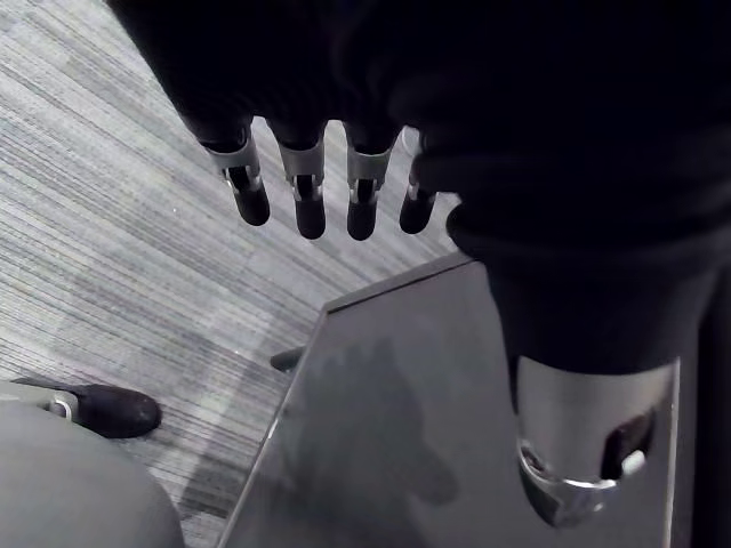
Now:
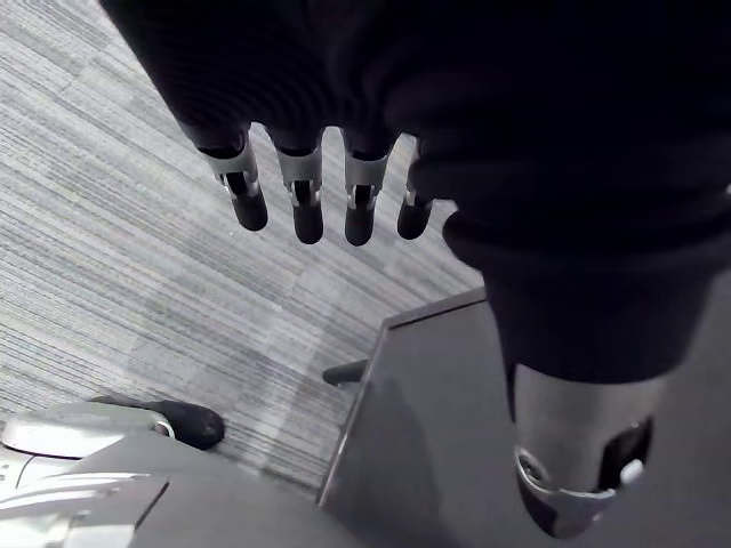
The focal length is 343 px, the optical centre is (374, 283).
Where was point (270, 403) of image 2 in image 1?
[212, 388]
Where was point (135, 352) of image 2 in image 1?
[61, 332]
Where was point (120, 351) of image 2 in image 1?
[45, 330]
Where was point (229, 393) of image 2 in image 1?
[167, 377]
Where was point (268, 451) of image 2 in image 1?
[209, 437]
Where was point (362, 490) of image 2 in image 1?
[288, 473]
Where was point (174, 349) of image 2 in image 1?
[106, 330]
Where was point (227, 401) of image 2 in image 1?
[165, 386]
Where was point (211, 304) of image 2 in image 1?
[150, 284]
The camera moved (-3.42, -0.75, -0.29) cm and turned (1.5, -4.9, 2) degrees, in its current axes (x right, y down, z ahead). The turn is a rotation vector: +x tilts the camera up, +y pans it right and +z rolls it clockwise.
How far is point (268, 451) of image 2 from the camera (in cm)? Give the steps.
In image 1: (209, 437)
Lens distortion: small
Corrected for the turn = (209, 437) rotated by (-1.5, 4.9, -2) degrees = (247, 447)
Disparity in x = 247 − 268 = -21 px
Pixels from centre = 247 − 374 = -127 px
Depth = (focal length × move right − pixels from centre × move ahead) ÷ disparity = (343 × (-3.42) − (-127) × (-0.29)) ÷ (-21) = (-1173.06 − 36.83) ÷ (-21) = -1209.89 ÷ (-21) = 57.6 cm
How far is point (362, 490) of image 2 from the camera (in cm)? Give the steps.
In image 1: (288, 473)
Lens distortion: small
Corrected for the turn = (288, 473) rotated by (-1.5, 4.9, -2) degrees = (324, 484)
Disparity in x = 324 − 362 = -38 px
Pixels from centre = 324 − 374 = -50 px
Depth = (focal length × move right − pixels from centre × move ahead) ÷ disparity = (343 × (-3.42) − (-50) × (-0.29)) ÷ (-38) = (-1173.06 − 14.5) ÷ (-38) = -1187.56 ÷ (-38) = 31.3 cm
